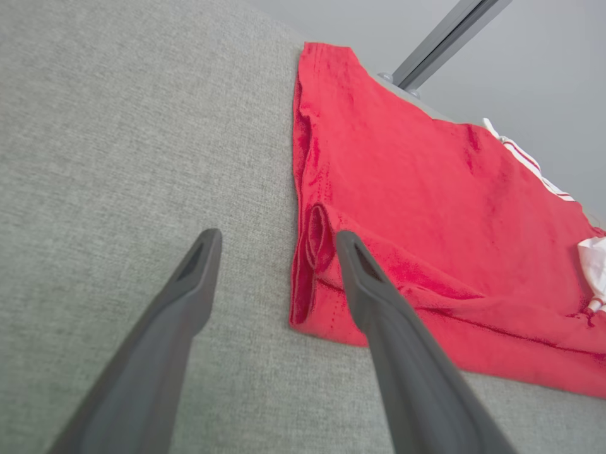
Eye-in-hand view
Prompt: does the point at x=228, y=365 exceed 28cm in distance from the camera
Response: No

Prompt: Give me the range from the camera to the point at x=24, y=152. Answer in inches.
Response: 4.5

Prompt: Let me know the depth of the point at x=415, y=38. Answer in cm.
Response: 53.7

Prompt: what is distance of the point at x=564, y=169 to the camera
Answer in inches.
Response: 29.6

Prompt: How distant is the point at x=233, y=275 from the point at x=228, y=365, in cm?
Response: 3.6

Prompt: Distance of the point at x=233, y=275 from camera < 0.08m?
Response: No

